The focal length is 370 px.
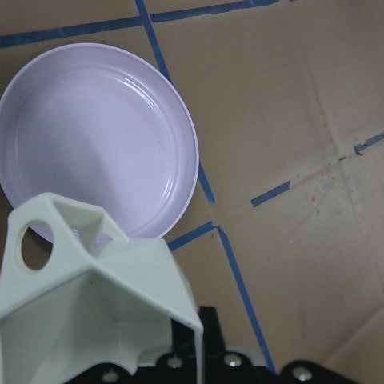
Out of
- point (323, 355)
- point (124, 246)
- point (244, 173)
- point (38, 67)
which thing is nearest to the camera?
point (124, 246)

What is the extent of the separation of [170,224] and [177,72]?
0.175 m

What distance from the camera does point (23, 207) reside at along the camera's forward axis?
20.0cm

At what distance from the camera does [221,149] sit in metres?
0.446

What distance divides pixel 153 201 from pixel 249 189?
0.138m

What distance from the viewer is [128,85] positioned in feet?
1.241

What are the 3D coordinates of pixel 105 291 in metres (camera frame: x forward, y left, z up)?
(0.177, 0.042, -0.048)

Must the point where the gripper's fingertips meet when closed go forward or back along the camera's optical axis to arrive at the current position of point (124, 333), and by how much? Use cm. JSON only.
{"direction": "forward", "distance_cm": 3.6}

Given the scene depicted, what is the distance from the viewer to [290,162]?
508 millimetres

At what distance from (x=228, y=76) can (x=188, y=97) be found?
70mm

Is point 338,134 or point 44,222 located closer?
point 44,222

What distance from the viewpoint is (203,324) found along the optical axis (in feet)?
0.460

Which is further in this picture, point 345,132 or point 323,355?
point 345,132

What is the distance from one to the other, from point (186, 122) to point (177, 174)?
2.25 inches

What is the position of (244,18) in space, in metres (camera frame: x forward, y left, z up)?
(0.483, -0.068, 0.224)

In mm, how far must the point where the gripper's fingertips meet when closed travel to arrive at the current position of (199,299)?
258

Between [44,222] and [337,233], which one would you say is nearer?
[44,222]

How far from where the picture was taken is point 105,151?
0.361 meters

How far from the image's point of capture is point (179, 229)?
0.404 meters

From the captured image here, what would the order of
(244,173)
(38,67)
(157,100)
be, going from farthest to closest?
(244,173), (157,100), (38,67)

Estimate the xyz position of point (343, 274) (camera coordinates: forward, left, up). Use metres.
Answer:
(0.551, -0.219, -0.120)

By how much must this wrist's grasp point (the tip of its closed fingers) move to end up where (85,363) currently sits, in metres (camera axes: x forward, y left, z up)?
(0.023, 0.056, -0.029)

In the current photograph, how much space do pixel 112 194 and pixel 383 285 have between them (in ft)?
1.549

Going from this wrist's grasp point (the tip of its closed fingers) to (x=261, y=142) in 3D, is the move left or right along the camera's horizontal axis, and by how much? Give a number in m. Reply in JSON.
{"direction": "right", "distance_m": 0.088}

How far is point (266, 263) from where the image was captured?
47.0 centimetres

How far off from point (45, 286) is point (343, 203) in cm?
49.6

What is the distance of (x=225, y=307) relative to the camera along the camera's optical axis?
431mm
